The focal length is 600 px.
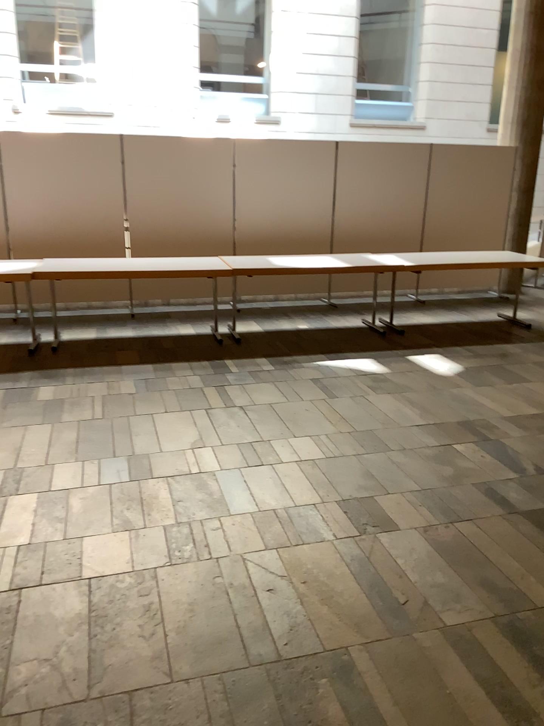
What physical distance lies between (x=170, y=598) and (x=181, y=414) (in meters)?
1.81

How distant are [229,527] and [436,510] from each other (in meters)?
0.99

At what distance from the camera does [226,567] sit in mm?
2449

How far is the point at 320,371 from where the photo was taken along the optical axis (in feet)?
16.1

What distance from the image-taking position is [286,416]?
3973mm

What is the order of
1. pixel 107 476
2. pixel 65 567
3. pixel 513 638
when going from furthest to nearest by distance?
pixel 107 476 → pixel 65 567 → pixel 513 638

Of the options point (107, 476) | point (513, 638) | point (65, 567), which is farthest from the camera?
point (107, 476)

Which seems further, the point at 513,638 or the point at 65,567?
the point at 65,567

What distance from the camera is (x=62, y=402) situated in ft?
13.6

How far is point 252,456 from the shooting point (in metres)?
3.42

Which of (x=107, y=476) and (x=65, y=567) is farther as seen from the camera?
(x=107, y=476)

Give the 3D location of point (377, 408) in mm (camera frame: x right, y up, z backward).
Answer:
(729, -367, -4141)

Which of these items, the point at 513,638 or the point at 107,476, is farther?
the point at 107,476

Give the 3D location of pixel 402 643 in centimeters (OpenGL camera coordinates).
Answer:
(45, -98, -205)

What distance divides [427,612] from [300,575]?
501 millimetres

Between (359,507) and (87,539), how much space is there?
1259 mm

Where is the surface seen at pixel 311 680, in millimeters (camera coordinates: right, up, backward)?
(128, -1024, -1895)

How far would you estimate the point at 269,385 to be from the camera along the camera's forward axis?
455 cm

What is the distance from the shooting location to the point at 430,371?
492cm

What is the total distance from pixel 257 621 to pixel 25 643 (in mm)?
793

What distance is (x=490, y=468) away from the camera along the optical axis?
333cm

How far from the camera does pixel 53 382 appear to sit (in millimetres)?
4531

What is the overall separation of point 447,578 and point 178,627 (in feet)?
3.49
